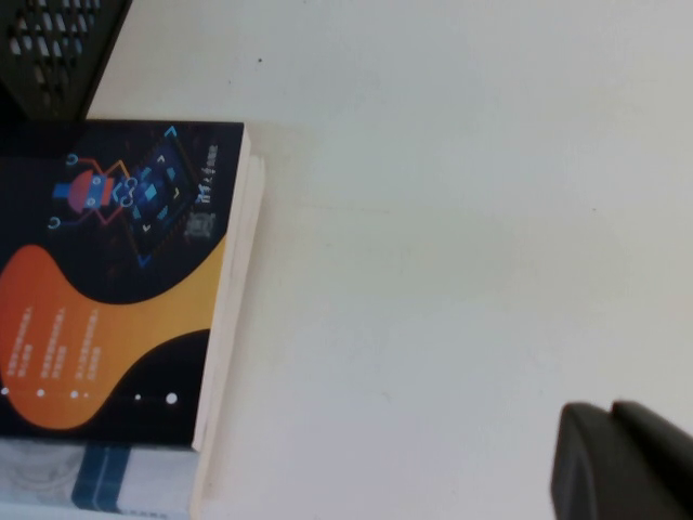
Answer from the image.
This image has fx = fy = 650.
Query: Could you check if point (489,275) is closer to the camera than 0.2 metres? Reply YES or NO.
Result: NO
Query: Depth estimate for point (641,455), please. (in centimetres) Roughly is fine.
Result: 9 centimetres
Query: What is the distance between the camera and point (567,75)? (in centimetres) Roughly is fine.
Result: 41 centimetres
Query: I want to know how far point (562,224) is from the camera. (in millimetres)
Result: 365 millimetres
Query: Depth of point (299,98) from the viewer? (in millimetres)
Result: 420 millimetres
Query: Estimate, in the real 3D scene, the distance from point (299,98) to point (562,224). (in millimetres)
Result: 181 millimetres
